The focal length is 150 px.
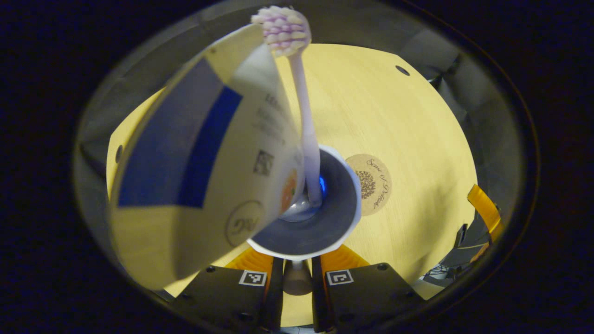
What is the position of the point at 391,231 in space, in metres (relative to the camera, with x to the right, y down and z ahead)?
(0.108, 0.081, 0.128)

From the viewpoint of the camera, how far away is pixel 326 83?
0.17 meters

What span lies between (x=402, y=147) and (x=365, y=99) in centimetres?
8.6

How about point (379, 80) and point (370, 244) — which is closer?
point (370, 244)

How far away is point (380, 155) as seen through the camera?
0.14 m

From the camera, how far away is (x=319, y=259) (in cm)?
7.8

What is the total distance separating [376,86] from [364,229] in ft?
0.73

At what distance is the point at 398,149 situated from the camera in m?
0.15

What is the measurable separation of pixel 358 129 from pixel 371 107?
49 millimetres

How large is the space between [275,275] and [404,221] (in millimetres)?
155

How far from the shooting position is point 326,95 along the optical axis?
16.0 centimetres

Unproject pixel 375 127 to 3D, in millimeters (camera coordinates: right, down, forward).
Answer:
(94, -56, 152)

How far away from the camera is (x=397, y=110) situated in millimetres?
160

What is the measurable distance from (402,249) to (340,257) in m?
0.13

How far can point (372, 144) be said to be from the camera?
0.485ft

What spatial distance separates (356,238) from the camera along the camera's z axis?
0.13 metres

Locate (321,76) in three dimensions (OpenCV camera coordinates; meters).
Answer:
(0.035, -0.146, 0.168)

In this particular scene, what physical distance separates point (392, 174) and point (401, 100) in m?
0.14

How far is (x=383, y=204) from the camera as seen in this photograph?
0.13 meters
